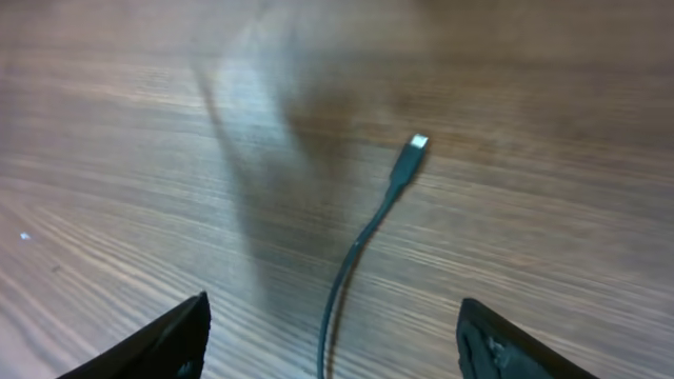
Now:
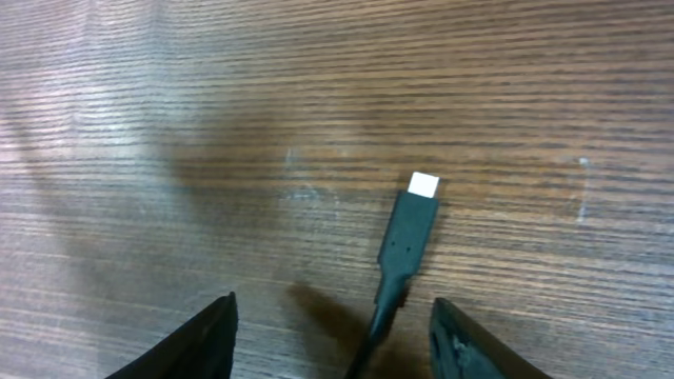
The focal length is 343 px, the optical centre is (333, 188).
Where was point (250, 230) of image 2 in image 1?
[327, 157]
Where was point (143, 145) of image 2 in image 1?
[275, 107]
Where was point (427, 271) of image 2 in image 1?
[413, 185]
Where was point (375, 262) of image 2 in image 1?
[388, 178]
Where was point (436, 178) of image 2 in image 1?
[425, 138]
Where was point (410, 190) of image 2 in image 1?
[411, 143]
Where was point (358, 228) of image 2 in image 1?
[383, 161]
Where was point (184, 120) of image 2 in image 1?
[300, 96]
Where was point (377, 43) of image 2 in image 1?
[410, 66]
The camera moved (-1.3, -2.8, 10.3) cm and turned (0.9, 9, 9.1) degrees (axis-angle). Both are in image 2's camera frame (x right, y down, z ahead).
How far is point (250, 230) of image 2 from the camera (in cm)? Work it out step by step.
In image 1: (327, 157)
Lens distortion: small
With the camera's turn undone = (327, 157) rotated by (-0.9, -9, -9.1) degrees = (268, 168)
Parallax in y = 168 - 230 = -62 px
Pixels from centre = 168 - 188 = -20 px
Depth = (focal length · move down - pixels from centre · move ahead) / parallax = (343 · (-2.8) - (-20) · 10.3) / (-62) = (-960.4 - (-206)) / (-62) = -754.4 / (-62) = 12.2 cm
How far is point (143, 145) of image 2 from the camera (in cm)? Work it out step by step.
In image 1: (275, 107)
Lens distortion: small
With the camera's turn undone = (275, 107) rotated by (-0.9, -9, -9.1) degrees = (206, 124)
Parallax in x = 206 - 143 = 63 px
Pixels from centre = 206 - 333 = -127 px
Depth = (focal length · move right - pixels from centre · move ahead) / parallax = (343 · (-1.3) - (-127) · 10.3) / 63 = (-445.9 - (-1308.1)) / 63 = 862.2 / 63 = 13.7 cm
